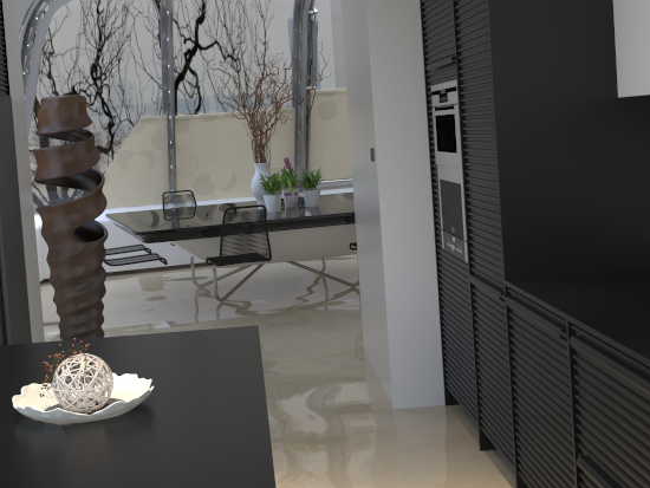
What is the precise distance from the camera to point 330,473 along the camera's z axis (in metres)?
4.58

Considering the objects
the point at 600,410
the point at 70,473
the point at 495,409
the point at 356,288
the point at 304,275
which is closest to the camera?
the point at 70,473

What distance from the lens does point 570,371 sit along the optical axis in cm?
331

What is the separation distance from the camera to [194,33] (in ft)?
38.1

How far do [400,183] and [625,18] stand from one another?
178cm

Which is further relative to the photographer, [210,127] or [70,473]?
[210,127]

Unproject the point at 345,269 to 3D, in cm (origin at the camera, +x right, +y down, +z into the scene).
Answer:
(21, 27, 1089)

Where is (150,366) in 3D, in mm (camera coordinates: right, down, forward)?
(-485, 341, 2920)

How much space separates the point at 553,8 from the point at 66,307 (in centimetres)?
439

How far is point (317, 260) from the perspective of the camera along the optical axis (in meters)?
11.8

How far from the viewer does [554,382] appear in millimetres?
3537

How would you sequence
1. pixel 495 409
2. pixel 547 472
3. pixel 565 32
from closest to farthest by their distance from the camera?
pixel 547 472, pixel 565 32, pixel 495 409

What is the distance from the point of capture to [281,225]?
8.73 metres

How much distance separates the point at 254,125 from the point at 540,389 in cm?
626

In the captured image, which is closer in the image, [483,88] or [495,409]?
[483,88]

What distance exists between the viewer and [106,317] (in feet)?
29.3

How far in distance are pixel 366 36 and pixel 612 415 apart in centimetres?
292

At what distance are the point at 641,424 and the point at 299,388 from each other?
3.48 metres

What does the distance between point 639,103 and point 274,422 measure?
248cm

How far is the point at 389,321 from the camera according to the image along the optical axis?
17.9 ft

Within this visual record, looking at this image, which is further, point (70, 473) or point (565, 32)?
point (565, 32)

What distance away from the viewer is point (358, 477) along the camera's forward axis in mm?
4496

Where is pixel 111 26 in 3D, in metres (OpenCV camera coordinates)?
(-2.34, -2.38, 11.30)
